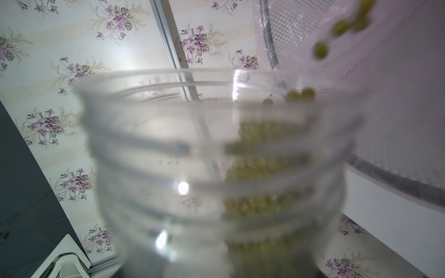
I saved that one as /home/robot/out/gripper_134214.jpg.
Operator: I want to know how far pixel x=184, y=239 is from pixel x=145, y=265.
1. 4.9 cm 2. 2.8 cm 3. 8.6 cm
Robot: 3.
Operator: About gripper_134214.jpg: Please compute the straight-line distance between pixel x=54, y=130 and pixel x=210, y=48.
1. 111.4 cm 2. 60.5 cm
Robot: 2.
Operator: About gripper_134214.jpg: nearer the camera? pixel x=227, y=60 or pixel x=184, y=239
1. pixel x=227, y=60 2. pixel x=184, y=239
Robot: 2.
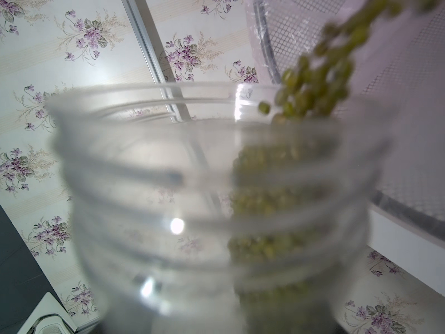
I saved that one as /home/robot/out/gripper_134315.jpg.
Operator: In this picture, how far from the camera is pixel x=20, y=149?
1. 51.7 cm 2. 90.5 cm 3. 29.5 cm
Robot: 1.
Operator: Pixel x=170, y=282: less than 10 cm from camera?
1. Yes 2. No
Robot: 1.
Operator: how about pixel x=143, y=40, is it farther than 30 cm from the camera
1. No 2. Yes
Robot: 2.
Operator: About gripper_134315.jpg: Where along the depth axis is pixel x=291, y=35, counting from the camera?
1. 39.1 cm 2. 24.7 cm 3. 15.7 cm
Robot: 3.
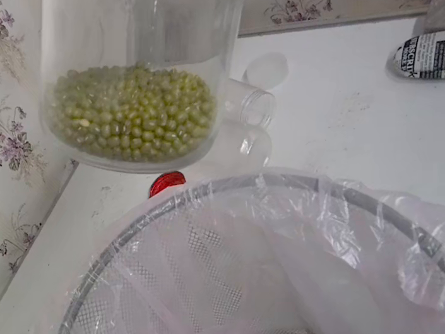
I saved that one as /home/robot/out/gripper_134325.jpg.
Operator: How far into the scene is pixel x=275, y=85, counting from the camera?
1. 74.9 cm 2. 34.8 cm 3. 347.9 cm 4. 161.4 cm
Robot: 1.
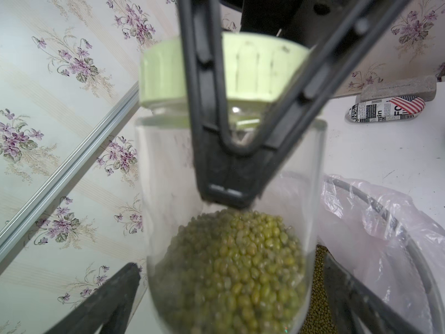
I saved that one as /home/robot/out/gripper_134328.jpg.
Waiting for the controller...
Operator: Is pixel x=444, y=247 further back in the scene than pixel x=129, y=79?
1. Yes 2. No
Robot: 2.
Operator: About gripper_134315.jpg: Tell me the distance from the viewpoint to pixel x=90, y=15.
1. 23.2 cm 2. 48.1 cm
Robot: 2.
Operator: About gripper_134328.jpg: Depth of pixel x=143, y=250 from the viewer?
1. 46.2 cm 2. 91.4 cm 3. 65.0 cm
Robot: 3.
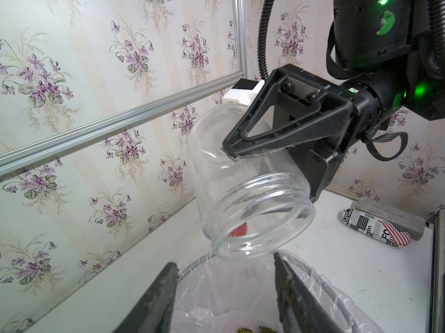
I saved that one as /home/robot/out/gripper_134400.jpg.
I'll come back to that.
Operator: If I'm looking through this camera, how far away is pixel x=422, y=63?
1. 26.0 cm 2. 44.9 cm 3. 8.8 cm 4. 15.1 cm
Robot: 4.
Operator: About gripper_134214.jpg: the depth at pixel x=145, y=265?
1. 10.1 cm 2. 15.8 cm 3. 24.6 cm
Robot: 3.
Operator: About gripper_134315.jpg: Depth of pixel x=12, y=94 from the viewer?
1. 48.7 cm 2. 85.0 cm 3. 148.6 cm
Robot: 1.
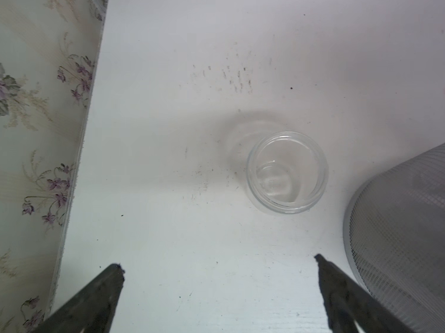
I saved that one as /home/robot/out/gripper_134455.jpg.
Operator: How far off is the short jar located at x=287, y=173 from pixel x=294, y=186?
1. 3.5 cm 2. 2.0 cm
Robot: 2.
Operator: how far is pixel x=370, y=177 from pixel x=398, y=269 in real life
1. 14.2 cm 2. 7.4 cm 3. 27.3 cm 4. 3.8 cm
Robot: 1.
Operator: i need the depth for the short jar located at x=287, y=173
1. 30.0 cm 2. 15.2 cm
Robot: 1.
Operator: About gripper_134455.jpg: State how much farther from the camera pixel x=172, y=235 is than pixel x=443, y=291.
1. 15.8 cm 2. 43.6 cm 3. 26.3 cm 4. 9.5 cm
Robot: 1.
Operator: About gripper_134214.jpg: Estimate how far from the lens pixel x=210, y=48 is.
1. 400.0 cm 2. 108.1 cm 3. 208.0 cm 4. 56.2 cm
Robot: 4.
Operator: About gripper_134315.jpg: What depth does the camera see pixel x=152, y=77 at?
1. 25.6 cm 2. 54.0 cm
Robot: 2.
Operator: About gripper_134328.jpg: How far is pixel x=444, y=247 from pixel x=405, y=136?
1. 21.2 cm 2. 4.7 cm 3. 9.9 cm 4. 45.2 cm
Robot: 4.
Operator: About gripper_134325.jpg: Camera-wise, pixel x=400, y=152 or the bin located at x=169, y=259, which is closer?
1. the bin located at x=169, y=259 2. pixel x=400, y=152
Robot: 1.
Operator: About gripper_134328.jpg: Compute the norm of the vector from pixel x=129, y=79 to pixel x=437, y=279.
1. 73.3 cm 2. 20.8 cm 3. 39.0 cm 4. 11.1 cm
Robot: 1.
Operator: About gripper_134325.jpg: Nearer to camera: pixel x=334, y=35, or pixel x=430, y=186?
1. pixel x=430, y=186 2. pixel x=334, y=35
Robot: 1.
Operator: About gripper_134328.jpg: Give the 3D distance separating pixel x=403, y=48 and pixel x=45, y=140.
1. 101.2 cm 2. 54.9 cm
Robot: 1.
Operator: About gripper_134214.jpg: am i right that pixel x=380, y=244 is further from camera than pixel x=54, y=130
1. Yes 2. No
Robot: 2.
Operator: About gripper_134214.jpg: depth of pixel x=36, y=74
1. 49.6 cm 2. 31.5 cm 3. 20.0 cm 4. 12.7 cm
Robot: 1.
